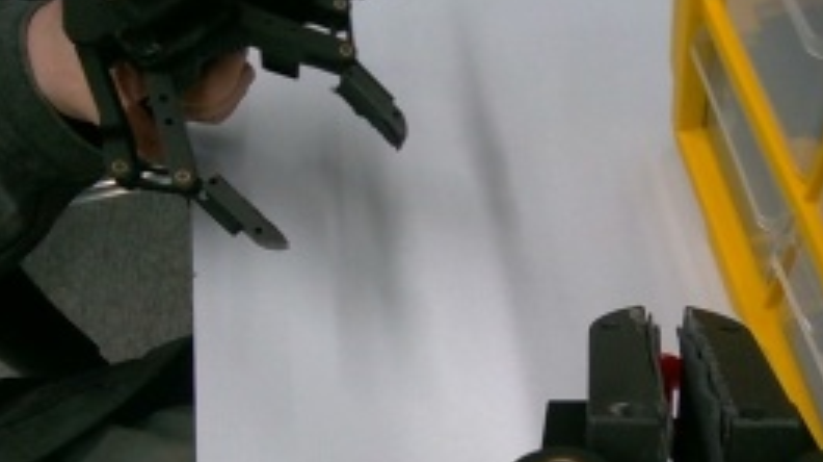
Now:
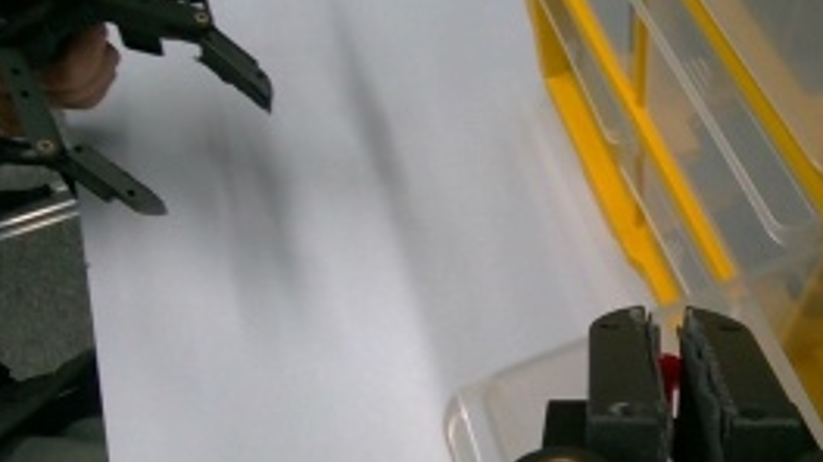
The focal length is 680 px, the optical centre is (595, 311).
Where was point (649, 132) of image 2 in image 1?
[817, 231]
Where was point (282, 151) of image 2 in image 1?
[396, 175]
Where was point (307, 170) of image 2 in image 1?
[419, 198]
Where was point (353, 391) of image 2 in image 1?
[448, 443]
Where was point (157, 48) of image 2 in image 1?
[294, 72]
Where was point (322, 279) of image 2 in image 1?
[425, 317]
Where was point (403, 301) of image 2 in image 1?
[507, 352]
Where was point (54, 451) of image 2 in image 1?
[137, 445]
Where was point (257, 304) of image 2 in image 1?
[357, 335]
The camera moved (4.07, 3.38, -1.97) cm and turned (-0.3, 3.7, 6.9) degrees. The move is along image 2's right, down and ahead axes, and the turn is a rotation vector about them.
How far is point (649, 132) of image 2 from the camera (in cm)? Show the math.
Match in image 1: (817, 231)
Lens distortion: small
Corrected for the turn = (817, 231) rotated by (0.3, -3.7, -6.9) degrees = (758, 206)
Parallax in x = 758 - 649 = 109 px
Pixels from centre = 758 - 595 = 163 px
Depth = (focal length * move right - pixels from centre * move ahead) / parallax = (680 * 4.07 - 163 * (-1.97)) / 109 = (2767.6 - (-321.11)) / 109 = 3088.71 / 109 = 28.3 cm
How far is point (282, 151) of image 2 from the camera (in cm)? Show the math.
Match in image 1: (396, 175)
Lens distortion: small
Corrected for the turn = (396, 175) rotated by (0.3, -3.7, -6.9) degrees = (332, 196)
Parallax in x = 332 - 282 = 50 px
Pixels from centre = 332 - 595 = -263 px
Depth = (focal length * move right - pixels from centre * move ahead) / parallax = (680 * 4.07 - (-263) * (-1.97)) / 50 = (2767.6 - 518.11) / 50 = 2249.49 / 50 = 45.0 cm
